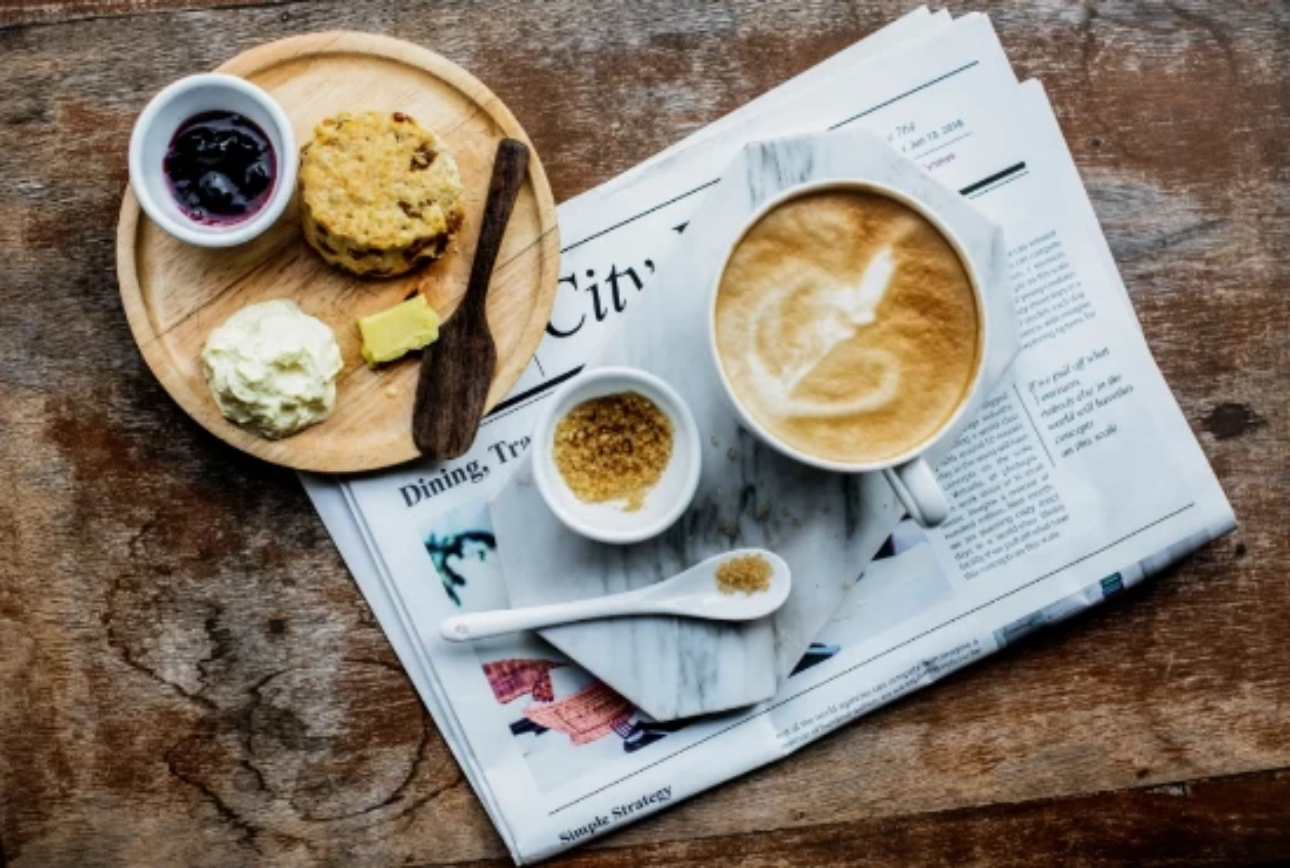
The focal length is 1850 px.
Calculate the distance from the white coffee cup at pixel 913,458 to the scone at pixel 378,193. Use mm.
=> ~210mm
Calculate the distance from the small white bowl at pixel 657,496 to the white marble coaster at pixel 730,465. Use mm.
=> ~35mm
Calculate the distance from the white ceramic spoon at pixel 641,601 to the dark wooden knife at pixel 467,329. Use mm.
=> ~118mm
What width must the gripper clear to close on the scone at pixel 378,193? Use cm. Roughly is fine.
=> ~6cm
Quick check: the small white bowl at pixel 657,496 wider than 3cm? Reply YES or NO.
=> YES
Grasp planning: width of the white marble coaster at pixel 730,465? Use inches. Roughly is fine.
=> ~5in
